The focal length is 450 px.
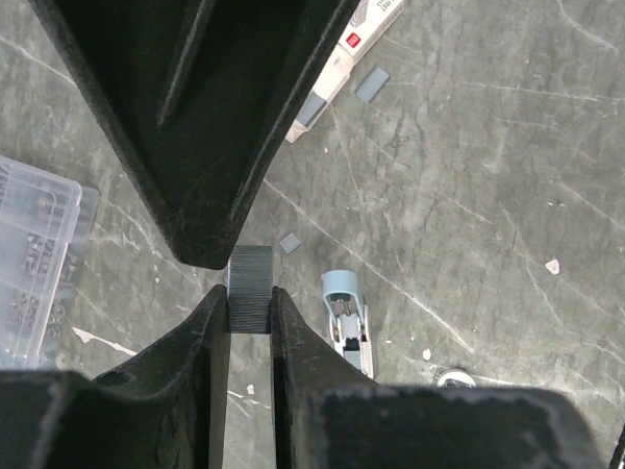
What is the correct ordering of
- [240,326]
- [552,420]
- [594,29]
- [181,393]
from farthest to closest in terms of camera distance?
1. [594,29]
2. [240,326]
3. [181,393]
4. [552,420]

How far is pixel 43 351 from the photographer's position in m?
0.37

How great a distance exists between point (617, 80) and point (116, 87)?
1.151 feet

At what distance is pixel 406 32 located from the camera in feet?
1.14

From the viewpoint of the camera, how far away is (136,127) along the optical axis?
0.08m

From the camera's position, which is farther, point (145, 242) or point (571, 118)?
point (145, 242)

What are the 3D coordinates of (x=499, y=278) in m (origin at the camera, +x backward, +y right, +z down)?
(-0.334, 0.133, 0.032)

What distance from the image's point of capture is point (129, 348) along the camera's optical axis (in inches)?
15.08

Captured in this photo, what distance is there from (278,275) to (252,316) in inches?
9.23

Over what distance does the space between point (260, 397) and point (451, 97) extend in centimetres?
27.5

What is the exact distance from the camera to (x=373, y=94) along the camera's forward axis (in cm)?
34.9

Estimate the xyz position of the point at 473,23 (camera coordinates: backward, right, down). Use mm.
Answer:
(-338, 115, -153)

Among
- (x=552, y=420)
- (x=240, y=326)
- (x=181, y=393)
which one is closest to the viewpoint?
(x=552, y=420)

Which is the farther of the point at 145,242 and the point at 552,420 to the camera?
the point at 145,242

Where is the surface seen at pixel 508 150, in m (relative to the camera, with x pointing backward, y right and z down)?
(-0.334, 0.138, -0.060)

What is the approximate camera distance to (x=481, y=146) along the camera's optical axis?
0.34 metres

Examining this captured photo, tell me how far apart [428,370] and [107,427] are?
0.33m

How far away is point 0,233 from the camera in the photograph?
36.5cm

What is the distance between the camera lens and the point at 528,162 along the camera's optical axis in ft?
1.09

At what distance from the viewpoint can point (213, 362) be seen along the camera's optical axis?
87 mm

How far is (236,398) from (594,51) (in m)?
0.37

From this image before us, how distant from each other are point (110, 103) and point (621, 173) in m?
0.34
